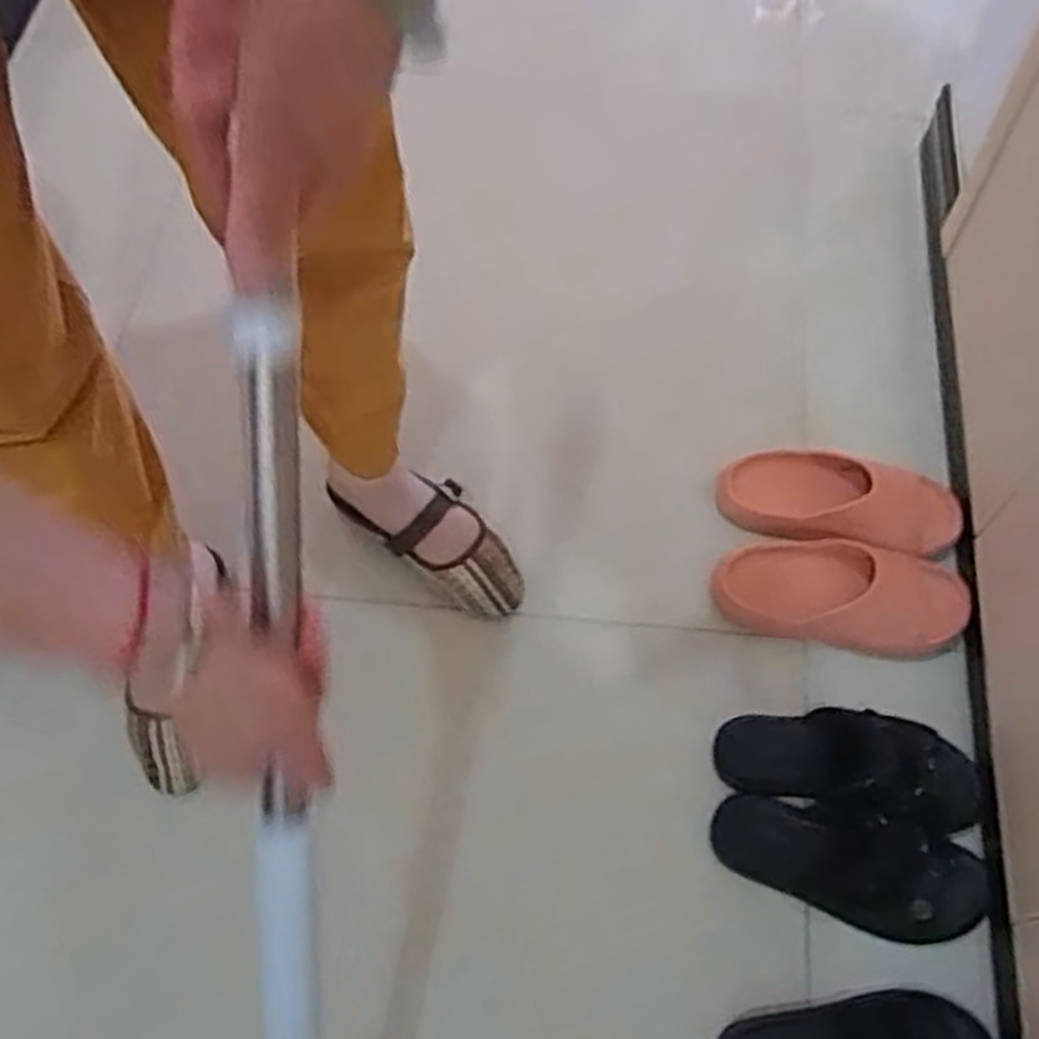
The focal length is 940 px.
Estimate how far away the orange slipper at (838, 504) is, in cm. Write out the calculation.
Edges: (714, 485), (963, 519)
Real size parallel to the image plane ≈ 27.0 cm
Size in pixels = √((963 - 714)² + (519 - 485)²) = 251 px
Distance = focal length × real size / size in pixels = 940 × 27.0 / 251 = 101.1 cm
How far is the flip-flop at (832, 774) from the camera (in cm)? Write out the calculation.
Edges: (716, 733), (981, 788)
Real size parallel to the image plane ≈ 25.7 cm
Size in pixels = √((981 - 716)² + (788 - 733)²) = 271 px
Distance = focal length × real size / size in pixels = 940 × 25.7 / 271 = 89.1 cm
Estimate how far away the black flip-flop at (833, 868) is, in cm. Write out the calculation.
Edges: (717, 806), (984, 918)
Real size parallel to the image plane ≈ 26.3 cm
Size in pixels = √((984 - 717)² + (918 - 806)²) = 290 px
Distance = focal length × real size / size in pixels = 940 × 26.3 / 290 = 85.2 cm
